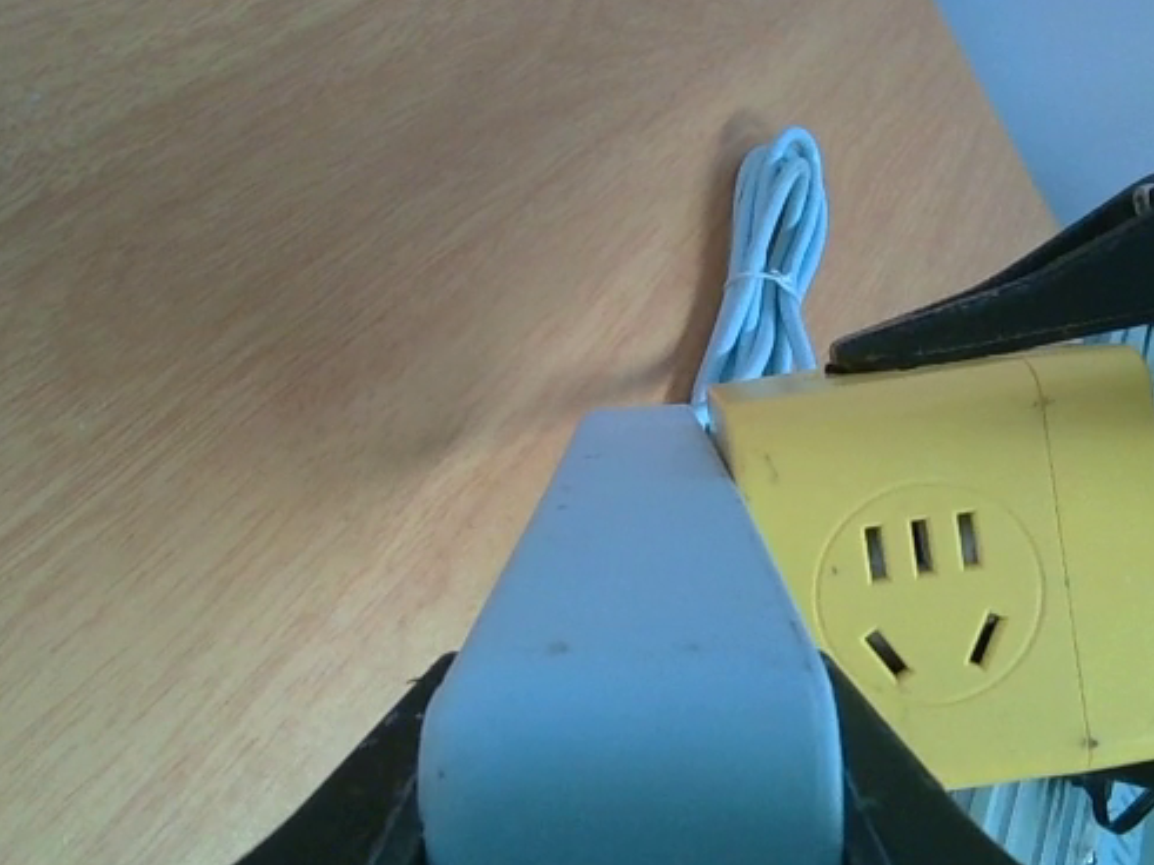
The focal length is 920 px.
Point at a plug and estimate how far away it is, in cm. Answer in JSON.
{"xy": [964, 518], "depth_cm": 12.6}
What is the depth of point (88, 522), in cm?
20.6
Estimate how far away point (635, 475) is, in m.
0.12
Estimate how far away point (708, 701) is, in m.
0.07
